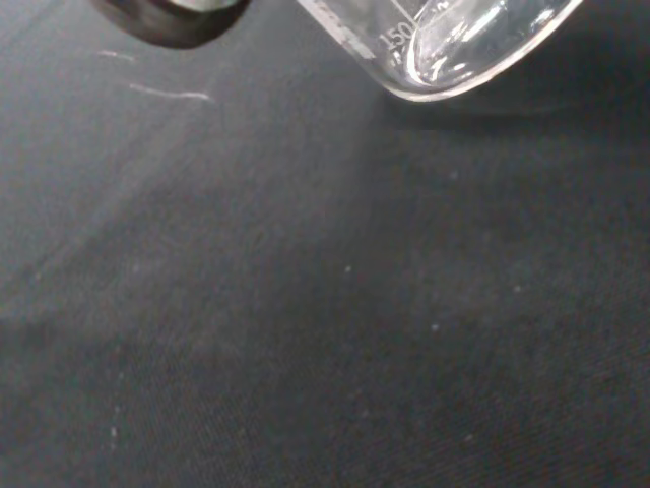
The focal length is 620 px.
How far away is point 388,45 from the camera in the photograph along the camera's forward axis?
0.152 meters

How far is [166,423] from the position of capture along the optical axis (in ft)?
0.380

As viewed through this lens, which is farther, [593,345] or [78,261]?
[78,261]

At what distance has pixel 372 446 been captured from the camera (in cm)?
9.5

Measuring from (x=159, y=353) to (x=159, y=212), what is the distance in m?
0.051

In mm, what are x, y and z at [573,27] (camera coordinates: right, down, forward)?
(57, -51, 147)

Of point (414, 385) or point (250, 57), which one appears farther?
point (250, 57)

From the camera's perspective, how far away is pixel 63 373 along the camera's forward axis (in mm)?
139

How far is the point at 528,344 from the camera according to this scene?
95 mm

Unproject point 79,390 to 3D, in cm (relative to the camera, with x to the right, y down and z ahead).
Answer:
(-5.2, 3.1, 13.2)

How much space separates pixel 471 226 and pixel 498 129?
1.10 inches

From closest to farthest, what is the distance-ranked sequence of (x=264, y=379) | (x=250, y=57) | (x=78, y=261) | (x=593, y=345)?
(x=593, y=345) → (x=264, y=379) → (x=78, y=261) → (x=250, y=57)

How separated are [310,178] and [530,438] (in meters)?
0.084

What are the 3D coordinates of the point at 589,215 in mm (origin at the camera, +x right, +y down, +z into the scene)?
(45, -5, 107)

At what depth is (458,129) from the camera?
0.455 feet

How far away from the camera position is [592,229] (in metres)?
0.105

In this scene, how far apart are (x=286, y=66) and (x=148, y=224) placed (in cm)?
6.9

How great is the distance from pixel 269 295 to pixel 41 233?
9.9cm

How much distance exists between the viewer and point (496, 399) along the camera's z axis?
0.092m

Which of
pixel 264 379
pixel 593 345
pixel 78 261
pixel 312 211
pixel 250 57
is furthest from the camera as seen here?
pixel 250 57

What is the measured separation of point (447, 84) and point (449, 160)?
0.024 meters

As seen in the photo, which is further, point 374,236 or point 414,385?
point 374,236

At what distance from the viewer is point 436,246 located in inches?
4.62
